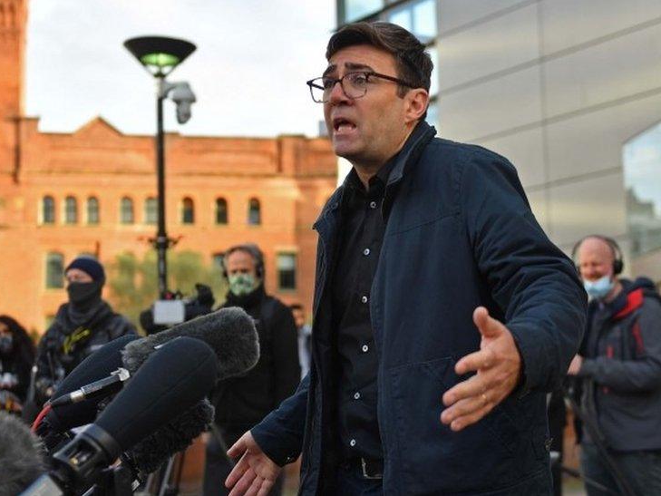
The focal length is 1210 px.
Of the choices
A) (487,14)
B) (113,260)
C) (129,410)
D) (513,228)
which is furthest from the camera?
(113,260)

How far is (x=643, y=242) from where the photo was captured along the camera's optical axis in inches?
677

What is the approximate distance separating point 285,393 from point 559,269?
526cm

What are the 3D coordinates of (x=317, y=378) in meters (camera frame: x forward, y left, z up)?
(3.55, 0.04, -0.38)

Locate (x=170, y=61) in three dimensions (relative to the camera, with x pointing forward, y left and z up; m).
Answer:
(14.55, 1.93, 2.26)

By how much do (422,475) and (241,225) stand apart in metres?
68.9

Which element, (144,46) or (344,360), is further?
(144,46)

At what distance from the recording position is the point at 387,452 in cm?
309

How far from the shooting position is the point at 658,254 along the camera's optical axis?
16581 mm

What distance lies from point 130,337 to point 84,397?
425 mm

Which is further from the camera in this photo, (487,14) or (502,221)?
(487,14)

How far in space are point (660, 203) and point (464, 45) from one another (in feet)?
25.8

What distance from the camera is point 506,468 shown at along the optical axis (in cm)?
298

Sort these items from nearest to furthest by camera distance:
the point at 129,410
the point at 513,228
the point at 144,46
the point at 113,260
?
the point at 129,410
the point at 513,228
the point at 144,46
the point at 113,260

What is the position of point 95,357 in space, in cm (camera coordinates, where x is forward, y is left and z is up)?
(300, 59, -27)

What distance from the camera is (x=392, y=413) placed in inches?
121

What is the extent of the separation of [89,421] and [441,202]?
1076 millimetres

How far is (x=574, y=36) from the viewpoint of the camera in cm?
2046

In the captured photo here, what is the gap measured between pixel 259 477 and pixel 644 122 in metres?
16.4

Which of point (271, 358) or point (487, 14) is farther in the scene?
point (487, 14)

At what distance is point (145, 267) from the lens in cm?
6200

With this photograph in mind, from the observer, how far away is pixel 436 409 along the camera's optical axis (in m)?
2.99

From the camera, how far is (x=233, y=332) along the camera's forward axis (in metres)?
2.88
